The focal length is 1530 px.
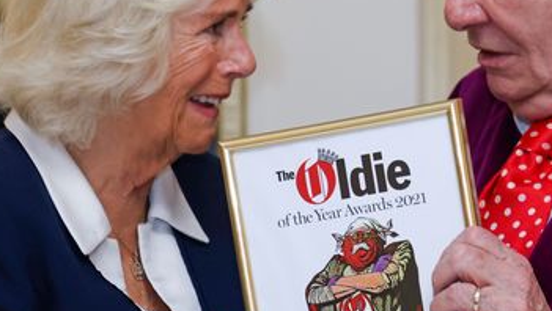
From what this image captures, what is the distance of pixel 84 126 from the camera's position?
2.21m

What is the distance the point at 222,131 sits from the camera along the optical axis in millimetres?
3468

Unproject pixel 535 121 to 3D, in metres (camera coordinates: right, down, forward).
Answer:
(0.38, -0.05, 2.23)

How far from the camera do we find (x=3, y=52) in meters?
2.24

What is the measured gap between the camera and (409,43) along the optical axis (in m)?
3.39

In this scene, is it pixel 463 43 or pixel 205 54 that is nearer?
pixel 205 54

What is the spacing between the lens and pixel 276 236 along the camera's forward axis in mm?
2020

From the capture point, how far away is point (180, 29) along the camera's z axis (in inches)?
86.8

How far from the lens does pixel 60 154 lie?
7.35 ft

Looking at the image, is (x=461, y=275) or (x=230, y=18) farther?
(x=230, y=18)

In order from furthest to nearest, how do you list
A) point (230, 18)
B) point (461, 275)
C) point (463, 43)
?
point (463, 43) → point (230, 18) → point (461, 275)

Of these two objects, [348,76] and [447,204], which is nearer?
[447,204]

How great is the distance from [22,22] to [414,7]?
1342 mm

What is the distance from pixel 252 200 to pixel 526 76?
0.45 m

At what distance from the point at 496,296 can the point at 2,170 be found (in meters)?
0.72

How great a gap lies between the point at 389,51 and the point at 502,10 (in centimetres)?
126

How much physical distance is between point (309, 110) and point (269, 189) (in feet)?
4.64

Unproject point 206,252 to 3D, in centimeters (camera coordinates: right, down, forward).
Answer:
(-11, 15, 237)

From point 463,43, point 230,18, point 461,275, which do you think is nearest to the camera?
point 461,275

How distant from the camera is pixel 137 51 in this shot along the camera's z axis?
2158 mm

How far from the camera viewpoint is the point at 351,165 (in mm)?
1998

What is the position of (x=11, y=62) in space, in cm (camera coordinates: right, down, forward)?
(-38, -13, 222)

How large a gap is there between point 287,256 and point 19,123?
0.49 metres
